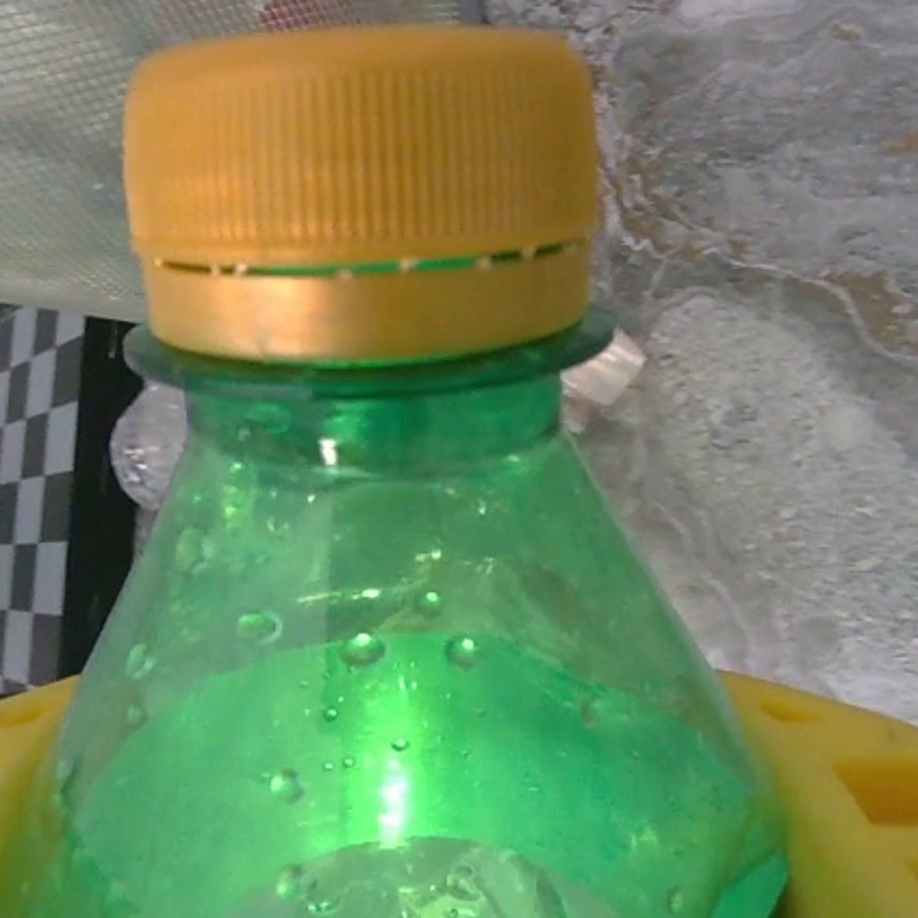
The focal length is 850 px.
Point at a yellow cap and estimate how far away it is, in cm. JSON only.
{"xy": [363, 181], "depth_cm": 5.7}
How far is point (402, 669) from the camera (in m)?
0.060
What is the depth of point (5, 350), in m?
0.587
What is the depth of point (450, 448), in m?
0.065
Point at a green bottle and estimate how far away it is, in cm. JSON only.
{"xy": [396, 745], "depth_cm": 5.9}
